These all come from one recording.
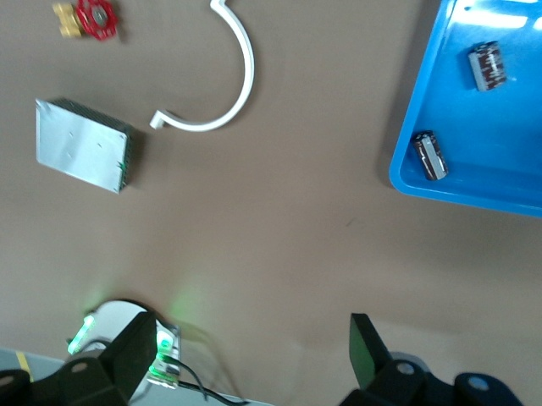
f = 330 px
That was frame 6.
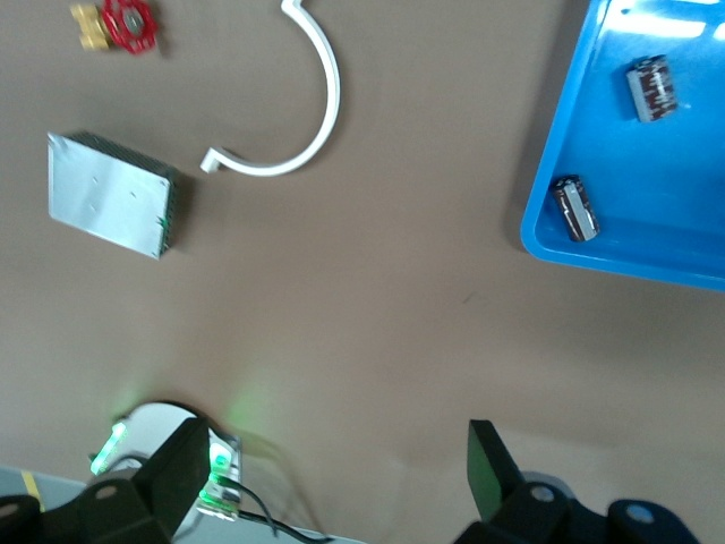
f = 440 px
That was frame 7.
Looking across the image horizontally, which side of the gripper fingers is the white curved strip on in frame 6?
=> Left
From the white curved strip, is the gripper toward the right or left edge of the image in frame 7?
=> Right
